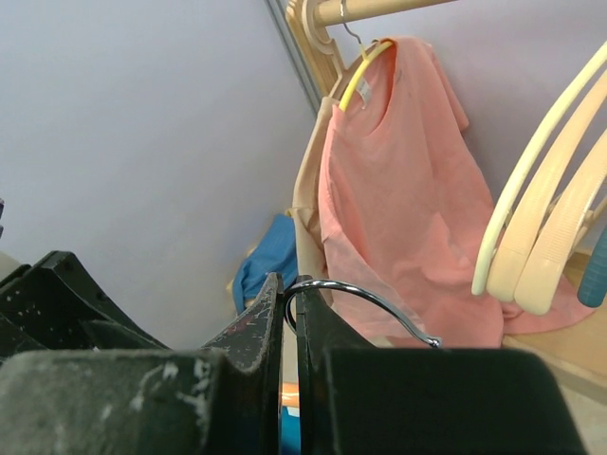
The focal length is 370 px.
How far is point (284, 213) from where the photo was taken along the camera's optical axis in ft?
3.343

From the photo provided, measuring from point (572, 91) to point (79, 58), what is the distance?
724mm

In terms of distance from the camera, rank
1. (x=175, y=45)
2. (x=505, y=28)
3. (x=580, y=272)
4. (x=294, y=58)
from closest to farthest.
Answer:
(x=505, y=28)
(x=580, y=272)
(x=175, y=45)
(x=294, y=58)

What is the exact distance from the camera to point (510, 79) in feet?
2.066

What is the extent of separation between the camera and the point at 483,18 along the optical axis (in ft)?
1.941

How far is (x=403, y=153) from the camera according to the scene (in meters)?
0.581

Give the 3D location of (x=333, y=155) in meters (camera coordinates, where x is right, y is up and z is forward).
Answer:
(0.035, 0.088, 0.440)

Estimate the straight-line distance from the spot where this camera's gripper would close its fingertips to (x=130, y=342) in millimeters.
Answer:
197

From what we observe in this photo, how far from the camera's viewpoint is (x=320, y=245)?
509mm

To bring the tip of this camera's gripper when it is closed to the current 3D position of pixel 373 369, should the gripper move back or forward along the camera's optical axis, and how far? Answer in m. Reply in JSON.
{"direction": "back", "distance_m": 0.116}

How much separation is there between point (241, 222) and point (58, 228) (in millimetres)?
397

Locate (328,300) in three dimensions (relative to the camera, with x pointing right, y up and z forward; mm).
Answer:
(38, -107, 563)

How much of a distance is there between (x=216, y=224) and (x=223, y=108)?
26.9 cm

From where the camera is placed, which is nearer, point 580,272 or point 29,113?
point 29,113

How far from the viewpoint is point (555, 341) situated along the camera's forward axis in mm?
608

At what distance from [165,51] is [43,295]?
2.061ft

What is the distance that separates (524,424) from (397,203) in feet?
1.946

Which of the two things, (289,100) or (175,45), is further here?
(289,100)

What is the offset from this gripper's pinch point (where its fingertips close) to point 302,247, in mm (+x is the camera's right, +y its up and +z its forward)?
(2, -3, 359)

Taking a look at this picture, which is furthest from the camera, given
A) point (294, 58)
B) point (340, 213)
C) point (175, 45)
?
point (294, 58)

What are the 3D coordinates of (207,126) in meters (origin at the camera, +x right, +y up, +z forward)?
(-0.215, 0.232, 0.828)

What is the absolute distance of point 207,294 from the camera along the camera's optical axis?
0.921 meters

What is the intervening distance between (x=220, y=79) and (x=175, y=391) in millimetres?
885

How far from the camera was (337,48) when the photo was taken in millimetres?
513

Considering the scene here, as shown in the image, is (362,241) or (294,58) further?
(294,58)

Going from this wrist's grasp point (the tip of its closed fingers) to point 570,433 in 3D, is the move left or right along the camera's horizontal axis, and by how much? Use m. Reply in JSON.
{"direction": "right", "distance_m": 0.026}

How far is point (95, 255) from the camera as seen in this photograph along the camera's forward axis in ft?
2.389
